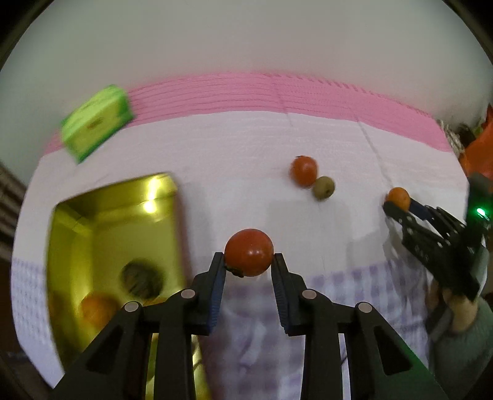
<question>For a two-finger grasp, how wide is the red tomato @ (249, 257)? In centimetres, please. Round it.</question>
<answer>3 centimetres</answer>
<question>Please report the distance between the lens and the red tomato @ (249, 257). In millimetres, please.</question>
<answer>111 millimetres</answer>
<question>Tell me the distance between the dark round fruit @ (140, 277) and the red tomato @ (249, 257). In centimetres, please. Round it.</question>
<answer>10 centimetres</answer>
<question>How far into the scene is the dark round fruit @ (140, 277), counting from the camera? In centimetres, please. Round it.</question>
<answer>14 centimetres</answer>
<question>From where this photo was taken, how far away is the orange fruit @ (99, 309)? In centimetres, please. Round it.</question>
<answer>12 centimetres</answer>
